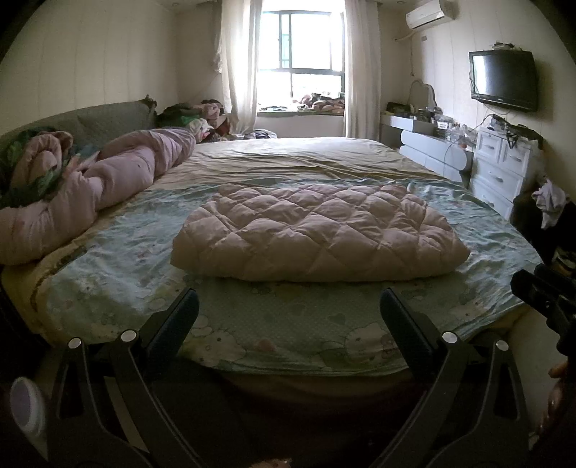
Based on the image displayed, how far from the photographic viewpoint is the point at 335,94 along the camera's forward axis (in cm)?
262.9

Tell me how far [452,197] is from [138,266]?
102.0 centimetres

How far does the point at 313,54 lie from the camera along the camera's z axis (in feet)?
8.913

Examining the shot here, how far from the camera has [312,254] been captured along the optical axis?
0.342m

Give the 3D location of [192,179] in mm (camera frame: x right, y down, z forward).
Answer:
(-440, -229, 930)

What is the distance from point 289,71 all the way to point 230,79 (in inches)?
46.05

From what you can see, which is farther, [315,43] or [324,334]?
[315,43]

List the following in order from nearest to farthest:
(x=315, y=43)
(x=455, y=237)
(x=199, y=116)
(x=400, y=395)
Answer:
1. (x=400, y=395)
2. (x=455, y=237)
3. (x=199, y=116)
4. (x=315, y=43)

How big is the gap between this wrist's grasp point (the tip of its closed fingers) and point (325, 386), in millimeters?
208

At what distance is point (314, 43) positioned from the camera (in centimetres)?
260.0

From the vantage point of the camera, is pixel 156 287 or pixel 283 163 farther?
pixel 283 163

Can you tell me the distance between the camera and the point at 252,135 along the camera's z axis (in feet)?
8.143

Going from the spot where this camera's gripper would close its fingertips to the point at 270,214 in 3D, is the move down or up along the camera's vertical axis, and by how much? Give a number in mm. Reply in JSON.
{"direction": "up", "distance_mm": 63}

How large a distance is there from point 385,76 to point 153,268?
333.8 centimetres

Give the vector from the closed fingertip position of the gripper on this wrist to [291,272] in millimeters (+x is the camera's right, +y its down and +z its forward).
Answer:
(5, 32, 211)

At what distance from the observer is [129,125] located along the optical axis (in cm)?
137.8

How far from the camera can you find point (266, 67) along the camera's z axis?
9.162ft

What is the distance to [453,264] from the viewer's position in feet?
1.107

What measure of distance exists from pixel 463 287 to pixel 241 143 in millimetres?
1732

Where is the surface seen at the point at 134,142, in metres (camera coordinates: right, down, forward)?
(-0.775, -0.439, 0.853)

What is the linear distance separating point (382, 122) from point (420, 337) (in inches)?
127.19

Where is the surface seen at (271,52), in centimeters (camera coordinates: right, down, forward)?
(-26.0, -280.3, 266.2)

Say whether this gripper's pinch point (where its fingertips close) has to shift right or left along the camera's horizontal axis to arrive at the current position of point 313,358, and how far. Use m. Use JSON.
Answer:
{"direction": "right", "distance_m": 0.034}

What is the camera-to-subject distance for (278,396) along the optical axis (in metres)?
0.230

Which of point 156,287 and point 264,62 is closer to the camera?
point 156,287

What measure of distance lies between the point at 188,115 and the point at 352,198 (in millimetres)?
2040

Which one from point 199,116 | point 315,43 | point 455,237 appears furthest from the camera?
point 315,43
